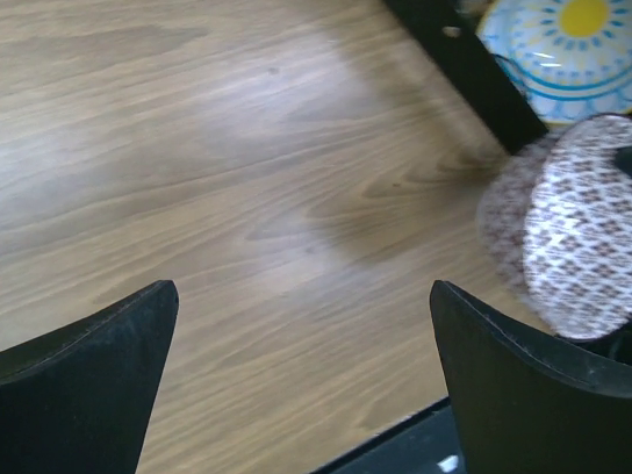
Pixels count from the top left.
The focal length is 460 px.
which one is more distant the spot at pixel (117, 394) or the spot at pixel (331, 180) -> It would be the spot at pixel (331, 180).
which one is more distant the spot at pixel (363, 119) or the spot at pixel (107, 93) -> It would be the spot at pixel (363, 119).
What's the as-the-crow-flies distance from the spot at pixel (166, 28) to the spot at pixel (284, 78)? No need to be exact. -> Close to 8cm.
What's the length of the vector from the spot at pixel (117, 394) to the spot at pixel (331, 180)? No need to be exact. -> Roughly 23cm.
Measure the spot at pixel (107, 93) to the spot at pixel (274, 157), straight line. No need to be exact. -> Straight line: 11cm.
